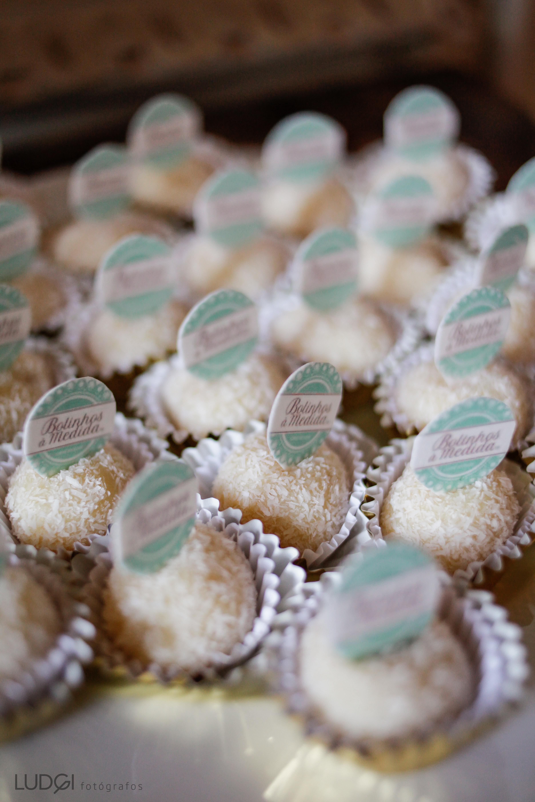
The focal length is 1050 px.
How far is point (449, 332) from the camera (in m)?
0.249
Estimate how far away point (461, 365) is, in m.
0.261
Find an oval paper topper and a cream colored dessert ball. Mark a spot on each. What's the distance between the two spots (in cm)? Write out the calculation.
Oval paper topper: at (383, 601), depth: about 18.8 cm
Cream colored dessert ball: at (387, 683), depth: about 19.0 cm
Gap across the image: about 1.5 cm
Depth gap = 19.0 - 18.8 = 0.2 cm
Straight-line distance = sqrt(gap across the image^2 + depth gap^2) = sqrt(1.5^2 + 0.2^2) = 1.5 cm
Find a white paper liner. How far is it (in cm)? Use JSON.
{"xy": [476, 641], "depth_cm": 20.4}
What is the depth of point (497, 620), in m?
0.203
